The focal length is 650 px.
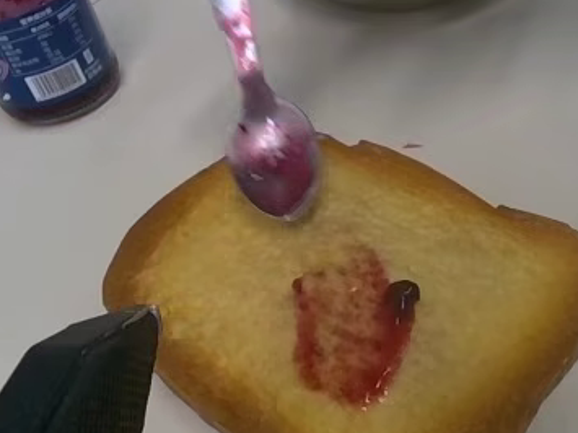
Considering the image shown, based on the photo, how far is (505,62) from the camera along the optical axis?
0.911 ft

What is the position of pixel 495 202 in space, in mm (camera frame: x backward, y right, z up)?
(-223, 72, 5)

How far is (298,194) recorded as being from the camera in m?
0.202

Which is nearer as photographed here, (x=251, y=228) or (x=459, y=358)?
(x=459, y=358)

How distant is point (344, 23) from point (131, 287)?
0.607 feet

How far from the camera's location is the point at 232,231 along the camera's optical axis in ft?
0.687

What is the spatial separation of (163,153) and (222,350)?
12.7 centimetres

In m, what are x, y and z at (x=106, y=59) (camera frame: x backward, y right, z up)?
(-0.311, -0.084, 0.072)

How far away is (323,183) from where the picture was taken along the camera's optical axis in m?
0.217

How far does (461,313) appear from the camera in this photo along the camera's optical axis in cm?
16.9

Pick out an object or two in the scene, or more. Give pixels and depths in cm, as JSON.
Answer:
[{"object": "spoon", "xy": [262, 118], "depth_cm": 19.7}]

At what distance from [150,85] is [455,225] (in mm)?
183

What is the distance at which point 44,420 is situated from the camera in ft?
0.214

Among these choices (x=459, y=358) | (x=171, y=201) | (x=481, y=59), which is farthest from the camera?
(x=481, y=59)

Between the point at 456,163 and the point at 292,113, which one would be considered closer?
the point at 292,113

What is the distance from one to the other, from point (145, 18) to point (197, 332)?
24.0cm

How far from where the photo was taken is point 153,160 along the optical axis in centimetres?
27.8

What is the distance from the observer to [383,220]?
0.199 metres
